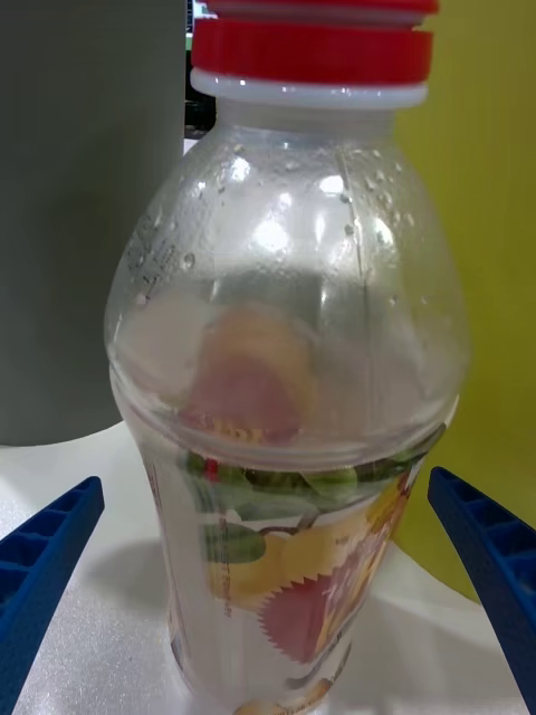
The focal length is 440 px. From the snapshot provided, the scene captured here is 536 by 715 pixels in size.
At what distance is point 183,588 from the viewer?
104mm

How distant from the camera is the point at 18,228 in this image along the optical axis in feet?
0.550

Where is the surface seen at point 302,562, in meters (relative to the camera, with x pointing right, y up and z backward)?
(0.007, -0.037, -0.081)

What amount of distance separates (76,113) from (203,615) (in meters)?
0.167

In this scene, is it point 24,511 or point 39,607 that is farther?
point 24,511

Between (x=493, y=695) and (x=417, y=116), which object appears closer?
(x=417, y=116)

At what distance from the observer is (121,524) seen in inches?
8.15

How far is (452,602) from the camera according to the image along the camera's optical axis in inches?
7.24

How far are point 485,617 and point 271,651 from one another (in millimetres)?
120

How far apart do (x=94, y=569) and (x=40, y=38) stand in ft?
0.654

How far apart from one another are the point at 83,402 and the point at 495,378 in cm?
19.8

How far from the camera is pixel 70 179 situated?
0.167 m

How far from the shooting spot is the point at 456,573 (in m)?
0.180

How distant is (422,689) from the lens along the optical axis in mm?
159

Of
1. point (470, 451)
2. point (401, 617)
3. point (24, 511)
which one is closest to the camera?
point (470, 451)

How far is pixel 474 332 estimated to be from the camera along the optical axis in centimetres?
12.4

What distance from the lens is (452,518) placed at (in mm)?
123

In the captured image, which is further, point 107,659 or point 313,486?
point 107,659

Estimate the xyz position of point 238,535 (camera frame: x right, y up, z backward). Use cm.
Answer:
(-0.4, -3.1, -7.8)

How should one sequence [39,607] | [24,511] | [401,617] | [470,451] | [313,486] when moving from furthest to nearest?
[24,511] > [401,617] > [470,451] > [39,607] > [313,486]

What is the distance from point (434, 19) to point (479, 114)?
0.083 ft

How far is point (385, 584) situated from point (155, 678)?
99 millimetres

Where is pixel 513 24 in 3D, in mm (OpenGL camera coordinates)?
(51, 68, -88)
